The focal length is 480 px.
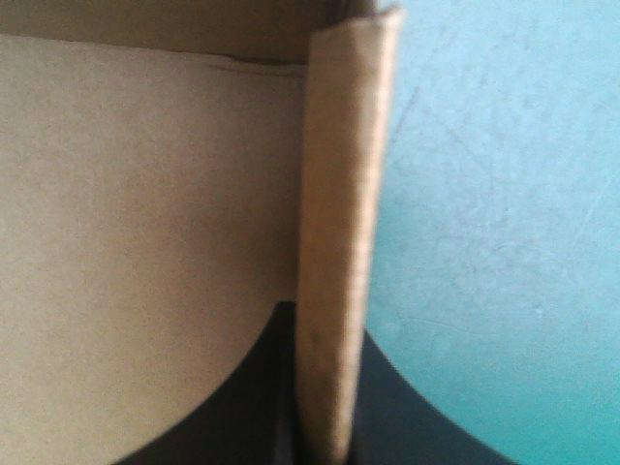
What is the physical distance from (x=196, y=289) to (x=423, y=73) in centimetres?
10.2

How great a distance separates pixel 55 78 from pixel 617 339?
0.685ft

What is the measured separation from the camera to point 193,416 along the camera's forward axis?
0.232 feet

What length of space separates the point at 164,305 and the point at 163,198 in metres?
0.037

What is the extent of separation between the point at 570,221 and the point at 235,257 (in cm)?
11.4

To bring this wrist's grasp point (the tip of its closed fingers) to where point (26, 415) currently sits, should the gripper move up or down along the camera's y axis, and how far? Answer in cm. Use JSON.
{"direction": "down", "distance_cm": 4.0}

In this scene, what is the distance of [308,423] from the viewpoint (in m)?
0.081

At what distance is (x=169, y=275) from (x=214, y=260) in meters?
0.016

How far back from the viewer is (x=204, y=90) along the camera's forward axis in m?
0.144

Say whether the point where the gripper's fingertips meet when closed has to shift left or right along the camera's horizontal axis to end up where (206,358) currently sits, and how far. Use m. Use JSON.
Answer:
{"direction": "left", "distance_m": 0.037}

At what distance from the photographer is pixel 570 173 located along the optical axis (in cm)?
16.2

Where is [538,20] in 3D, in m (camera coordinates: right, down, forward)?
(0.072, -0.059, 0.151)

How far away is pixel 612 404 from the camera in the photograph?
18.2 centimetres

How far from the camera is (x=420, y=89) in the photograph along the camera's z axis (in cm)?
15.4

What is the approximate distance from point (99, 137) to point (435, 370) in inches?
5.50

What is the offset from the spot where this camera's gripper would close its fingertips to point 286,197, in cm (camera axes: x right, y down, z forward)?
(-0.9, -3.6, 3.1)

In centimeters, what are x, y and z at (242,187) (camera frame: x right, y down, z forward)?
(-2.1, -0.7, 15.3)

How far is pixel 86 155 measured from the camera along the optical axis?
5.86 inches

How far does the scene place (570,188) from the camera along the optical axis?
16.3 centimetres

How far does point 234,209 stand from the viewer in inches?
6.07

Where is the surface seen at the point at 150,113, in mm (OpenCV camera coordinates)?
(-48, -29, 146)

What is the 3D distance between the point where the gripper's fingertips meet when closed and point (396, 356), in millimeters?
63
